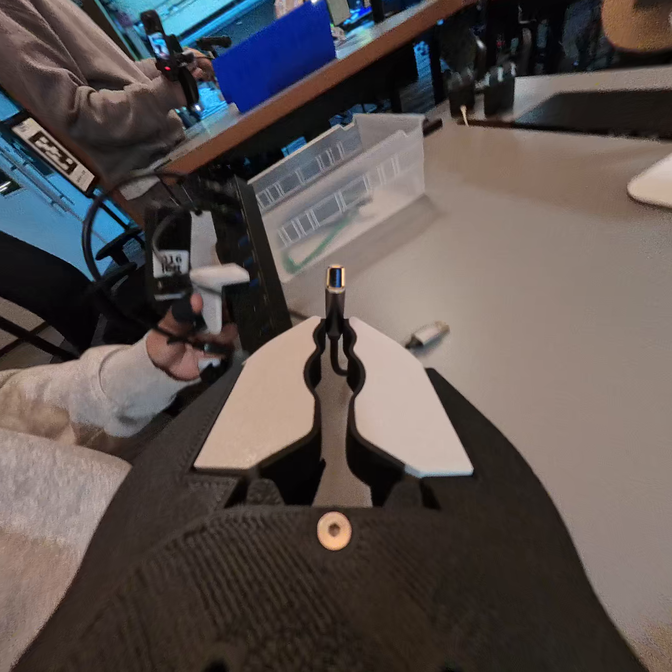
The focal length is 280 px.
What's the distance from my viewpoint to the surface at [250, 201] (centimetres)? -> 26.8 cm or so.
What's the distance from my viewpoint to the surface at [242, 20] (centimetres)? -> 450.5 cm or so.
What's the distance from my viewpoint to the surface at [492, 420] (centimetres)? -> 20.4 cm or so.
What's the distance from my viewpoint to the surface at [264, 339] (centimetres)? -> 23.3 cm or so.
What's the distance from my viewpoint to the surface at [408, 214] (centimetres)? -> 42.6 cm or so.
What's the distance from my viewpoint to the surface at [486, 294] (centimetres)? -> 27.7 cm or so.
